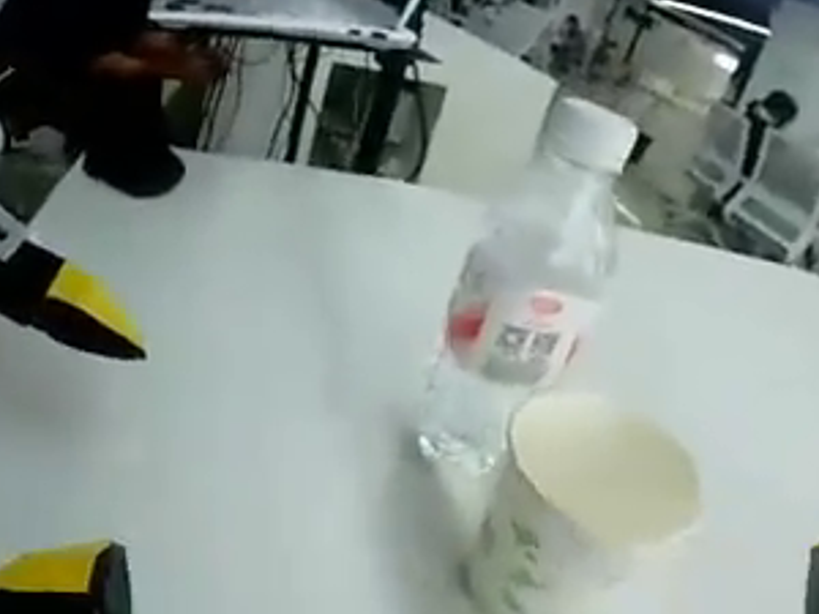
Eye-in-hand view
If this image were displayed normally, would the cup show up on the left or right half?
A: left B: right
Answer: B
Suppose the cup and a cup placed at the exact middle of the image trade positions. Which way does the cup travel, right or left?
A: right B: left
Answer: A
